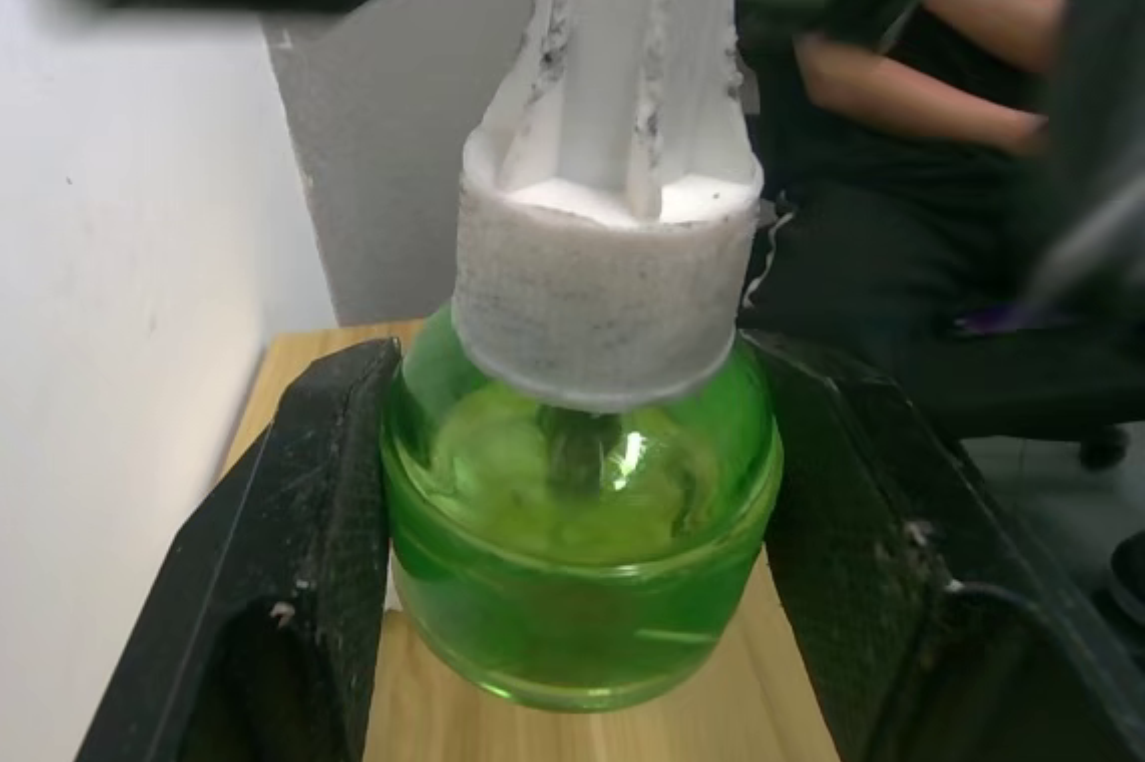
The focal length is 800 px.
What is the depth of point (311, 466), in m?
0.07
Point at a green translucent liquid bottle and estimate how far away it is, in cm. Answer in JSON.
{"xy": [576, 548], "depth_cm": 6.8}
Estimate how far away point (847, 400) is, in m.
0.07
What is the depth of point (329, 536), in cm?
6.1
